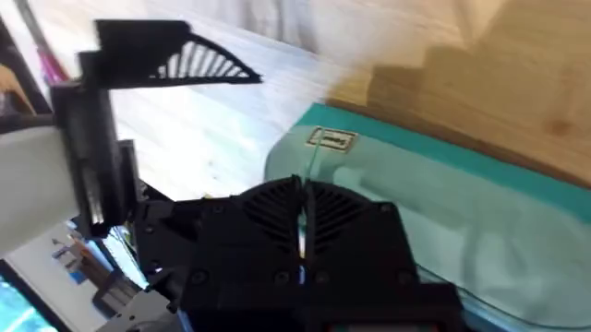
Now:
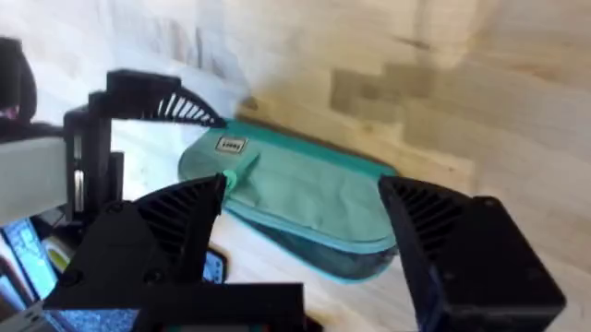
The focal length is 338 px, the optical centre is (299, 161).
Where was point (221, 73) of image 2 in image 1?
[312, 47]
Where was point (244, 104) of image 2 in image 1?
[343, 88]
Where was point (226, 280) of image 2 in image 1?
hidden
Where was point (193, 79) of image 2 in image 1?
[270, 53]
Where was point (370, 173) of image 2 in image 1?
[567, 204]
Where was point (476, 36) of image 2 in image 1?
out of view
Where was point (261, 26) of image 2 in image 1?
out of view
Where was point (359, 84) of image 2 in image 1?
[558, 57]
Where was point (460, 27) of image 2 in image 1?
out of view
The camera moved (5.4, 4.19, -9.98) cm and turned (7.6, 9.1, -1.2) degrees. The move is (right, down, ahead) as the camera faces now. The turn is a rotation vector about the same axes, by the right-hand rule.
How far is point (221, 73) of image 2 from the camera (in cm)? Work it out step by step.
Same point in image 1: (312, 47)
Lens distortion: small
With the camera's turn undone = (312, 47) rotated by (-7.6, -9.1, 1.2) degrees = (260, 94)
Disparity in x = 260 − 221 = 39 px
Pixels from centre = 260 − 299 = -39 px
Depth = (focal length × move right − pixels from centre × move ahead) ÷ disparity = (338 × 5.4 − (-39) × (-9.98)) ÷ 39 = (1825.2 − 389.22) ÷ 39 = 1435.98 ÷ 39 = 36.8 cm
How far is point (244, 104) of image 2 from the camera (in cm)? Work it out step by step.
Same point in image 1: (343, 88)
Lens distortion: small
With the camera's turn undone = (343, 88) rotated by (-7.6, -9.1, 1.2) degrees = (290, 135)
Disparity in x = 290 − 244 = 46 px
Pixels from centre = 290 − 299 = -9 px
Depth = (focal length × move right − pixels from centre × move ahead) ÷ disparity = (338 × 5.4 − (-9) × (-9.98)) ÷ 46 = (1825.2 − 89.82) ÷ 46 = 1735.38 ÷ 46 = 37.7 cm
